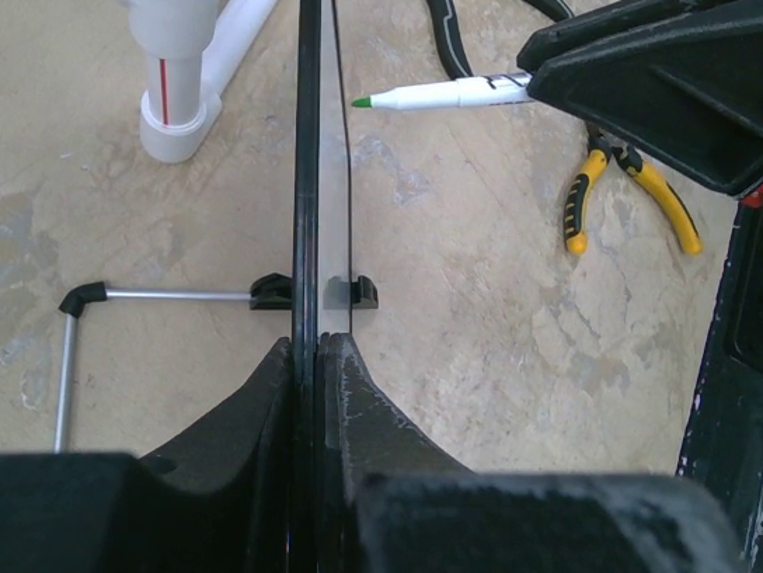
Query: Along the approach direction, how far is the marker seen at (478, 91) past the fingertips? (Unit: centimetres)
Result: roughly 8.9 cm
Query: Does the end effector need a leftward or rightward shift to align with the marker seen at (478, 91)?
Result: right
